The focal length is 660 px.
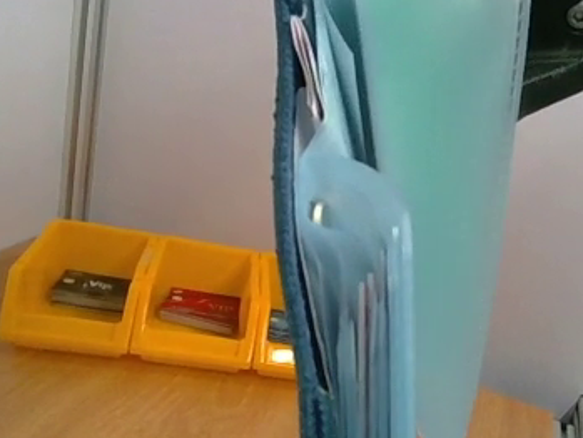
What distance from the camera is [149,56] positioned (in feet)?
2.819

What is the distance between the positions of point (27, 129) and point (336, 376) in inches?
33.43

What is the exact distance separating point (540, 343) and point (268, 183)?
397mm

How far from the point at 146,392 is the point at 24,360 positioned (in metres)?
0.122

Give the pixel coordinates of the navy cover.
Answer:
(301,363)

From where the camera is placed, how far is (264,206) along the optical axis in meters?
0.857

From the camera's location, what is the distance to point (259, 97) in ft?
2.704

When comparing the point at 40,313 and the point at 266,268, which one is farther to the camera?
the point at 266,268

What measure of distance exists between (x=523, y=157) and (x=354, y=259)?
28.33 inches

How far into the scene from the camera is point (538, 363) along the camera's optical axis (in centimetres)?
78.1

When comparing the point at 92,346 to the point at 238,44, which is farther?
the point at 238,44

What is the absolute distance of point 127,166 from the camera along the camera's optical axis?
91.2 centimetres

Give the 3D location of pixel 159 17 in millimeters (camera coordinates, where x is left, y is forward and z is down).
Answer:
(161, 842, -247)

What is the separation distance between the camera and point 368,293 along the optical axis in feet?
0.202

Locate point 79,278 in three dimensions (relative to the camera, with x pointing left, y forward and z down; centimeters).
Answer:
(24.3, 77.9, 7.0)

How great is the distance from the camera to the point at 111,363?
670 millimetres

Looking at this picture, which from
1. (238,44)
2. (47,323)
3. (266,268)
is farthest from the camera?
(238,44)

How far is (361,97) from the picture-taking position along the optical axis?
3.14 inches
